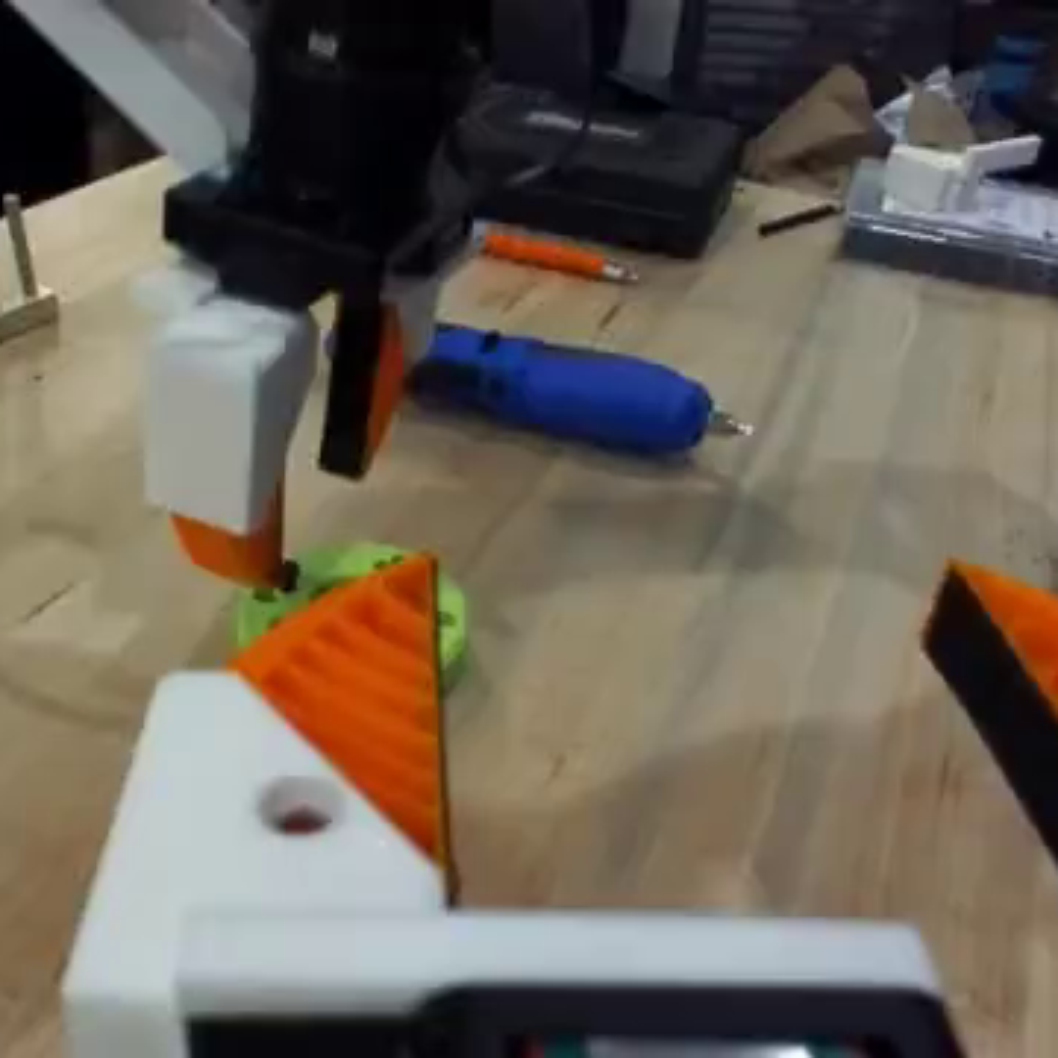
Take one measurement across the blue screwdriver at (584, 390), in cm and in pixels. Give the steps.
Actual size ≈ 4.4 cm
Edge pixels: (572, 438), (594, 352)
Size in pixels = √((594 − 572)² + (438 − 352)²) = 89 px
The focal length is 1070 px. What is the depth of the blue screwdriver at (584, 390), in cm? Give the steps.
Distance from the camera = focal length × actual size / size in pixels = 1070 × 4.4 / 89 = 52.9 cm
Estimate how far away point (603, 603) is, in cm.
45.4
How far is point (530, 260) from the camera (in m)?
0.74
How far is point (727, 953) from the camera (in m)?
0.10
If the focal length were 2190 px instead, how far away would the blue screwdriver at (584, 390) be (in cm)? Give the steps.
Distance from the camera = focal length × actual size / size in pixels = 2190 × 4.4 / 89 = 108.3 cm
